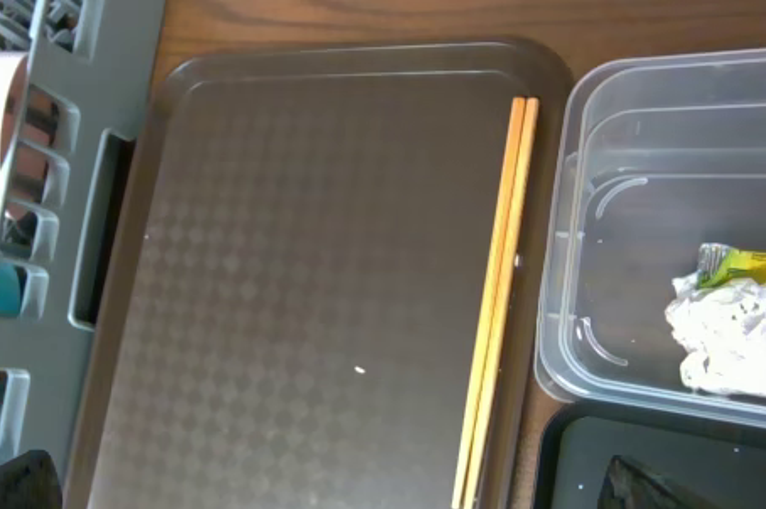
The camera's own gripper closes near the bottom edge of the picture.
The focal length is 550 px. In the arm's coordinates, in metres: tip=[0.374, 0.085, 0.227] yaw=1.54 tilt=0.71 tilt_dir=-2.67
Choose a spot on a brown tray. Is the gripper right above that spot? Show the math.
Brown tray: at (265, 447)
Where the gripper would land: (481, 433)
Error right in the image ≈ -0.135 m
Error up in the image ≈ -0.013 m
Image right, in the arm's axes = (cos(yaw), sin(yaw)) = (cos(1.54), sin(1.54)) = (0.031, 1.000)
Image up, in the arm's axes = (-sin(yaw), cos(yaw)) = (-1.000, 0.031)
Move = error right × image right + error up × image up = -0.135 × (0.031, 1.000) + (-0.013) × (-1.000, 0.031) = (0.009, -0.135) m
Target = tip + move = (0.374, 0.085) + (0.009, -0.135) = (0.383, -0.050) m
Length of the move = √(0.009² + (-0.135)²) = 0.135 m
Lined up (within 0.02 m)? 0.135 ≥ 0.02, so no
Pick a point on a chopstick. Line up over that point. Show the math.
Chopstick: at (523, 125)
Where the gripper would land: (481, 433)
Error right in the image ≈ 0.032 m
Error up in the image ≈ 0.175 m
Image right, in the arm's axes = (cos(yaw), sin(yaw)) = (cos(1.54), sin(1.54)) = (0.031, 1.000)
Image up, in the arm's axes = (-sin(yaw), cos(yaw)) = (-1.000, 0.031)
Move = error right × image right + error up × image up = 0.032 × (0.031, 1.000) + 0.175 × (-1.000, 0.031) = (-0.174, 0.037) m
Target = tip + move = (0.374, 0.085) + (-0.174, 0.037) = (0.200, 0.122) m
Length of the move = √((-0.174)² + 0.037²) = 0.178 m
Already lined up (within 0.02 m)? 0.178 ≥ 0.02, so no
